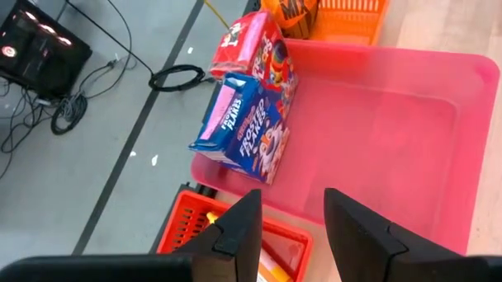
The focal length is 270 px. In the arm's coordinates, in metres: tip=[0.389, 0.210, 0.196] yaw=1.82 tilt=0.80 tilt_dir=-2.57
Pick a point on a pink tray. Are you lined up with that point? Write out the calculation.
Pink tray: pixel (389, 133)
Where the gripper would land if it went straight down: (334, 238)
Error right in the image ≈ 0.073 m
Error up in the image ≈ 0.111 m
Image right, in the arm's axes = (cos(yaw), sin(yaw)) = (cos(1.82), sin(1.82)) = (-0.247, 0.969)
Image up, in the arm's axes = (-sin(yaw), cos(yaw)) = (-0.969, -0.247)
Move = error right × image right + error up × image up = 0.073 × (-0.247, 0.969) + 0.111 × (-0.969, -0.247) = (-0.126, 0.043) m
New position = tip + move = (0.389, 0.210) + (-0.126, 0.043) = (0.263, 0.253) m
Length of the move = √((-0.126)² + 0.043²) = 0.133 m
Lined up (within 0.02 m)? 0.133 ≥ 0.02, so no
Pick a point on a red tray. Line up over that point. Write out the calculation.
Red tray: pixel (291, 248)
Where the gripper would land if it went straight down: (334, 238)
Error right in the image ≈ -0.047 m
Error up in the image ≈ -0.009 m
Image right, in the arm's axes = (cos(yaw), sin(yaw)) = (cos(1.82), sin(1.82)) = (-0.247, 0.969)
Image up, in the arm's axes = (-sin(yaw), cos(yaw)) = (-0.969, -0.247)
Move = error right × image right + error up × image up = -0.047 × (-0.247, 0.969) + (-0.009) × (-0.969, -0.247) = (0.020, -0.043) m
New position = tip + move = (0.389, 0.210) + (0.020, -0.043) = (0.409, 0.167) m
Length of the move = √(0.020² + (-0.043)²) = 0.047 m
Already lined up (within 0.02 m)? 0.047 ≥ 0.02, so no
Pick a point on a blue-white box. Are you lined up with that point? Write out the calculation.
Blue-white box: pixel (243, 124)
Where the gripper would land if it went straight down: (334, 238)
Error right in the image ≈ -0.055 m
Error up in the image ≈ 0.084 m
Image right, in the arm's axes = (cos(yaw), sin(yaw)) = (cos(1.82), sin(1.82)) = (-0.247, 0.969)
Image up, in the arm's axes = (-sin(yaw), cos(yaw)) = (-0.969, -0.247)
Move = error right × image right + error up × image up = -0.055 × (-0.247, 0.969) + 0.084 × (-0.969, -0.247) = (-0.068, -0.074) m
New position = tip + move = (0.389, 0.210) + (-0.068, -0.074) = (0.321, 0.136) m
Length of the move = √((-0.068)² + (-0.074)²) = 0.100 m
Lined up (within 0.02 m)? 0.100 ≥ 0.02, so no
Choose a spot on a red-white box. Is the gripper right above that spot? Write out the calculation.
Red-white box: pixel (248, 49)
Where the gripper would land if it went straight down: (334, 238)
Error right in the image ≈ -0.049 m
Error up in the image ≈ 0.152 m
Image right, in the arm's axes = (cos(yaw), sin(yaw)) = (cos(1.82), sin(1.82)) = (-0.247, 0.969)
Image up, in the arm's axes = (-sin(yaw), cos(yaw)) = (-0.969, -0.247)
Move = error right × image right + error up × image up = -0.049 × (-0.247, 0.969) + 0.152 × (-0.969, -0.247) = (-0.135, -0.085) m
New position = tip + move = (0.389, 0.210) + (-0.135, -0.085) = (0.254, 0.125) m
Length of the move = √((-0.135)² + (-0.085)²) = 0.160 m
Lined up (within 0.02 m)? 0.160 ≥ 0.02, so no
